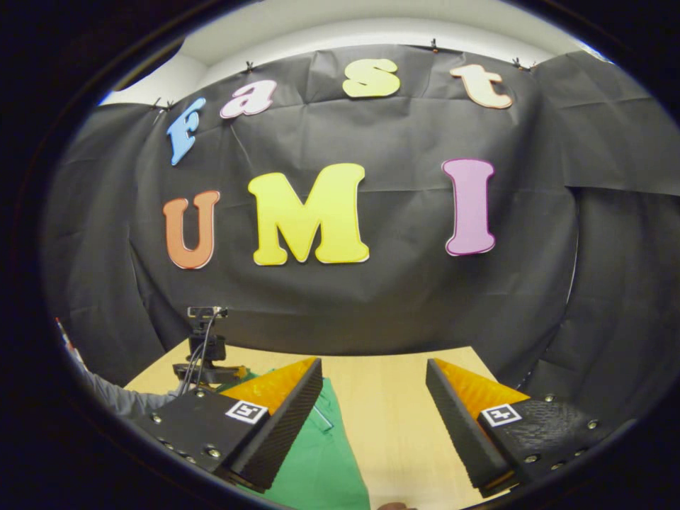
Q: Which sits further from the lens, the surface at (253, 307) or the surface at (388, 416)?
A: the surface at (253, 307)
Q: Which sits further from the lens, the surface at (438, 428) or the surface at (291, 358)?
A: the surface at (291, 358)
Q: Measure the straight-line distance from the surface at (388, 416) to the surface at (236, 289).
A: about 62.9 cm
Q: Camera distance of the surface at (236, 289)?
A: about 71.5 cm
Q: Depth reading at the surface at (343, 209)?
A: about 64.0 cm
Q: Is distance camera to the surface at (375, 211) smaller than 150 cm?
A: yep
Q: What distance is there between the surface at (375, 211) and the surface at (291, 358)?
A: about 60.2 cm
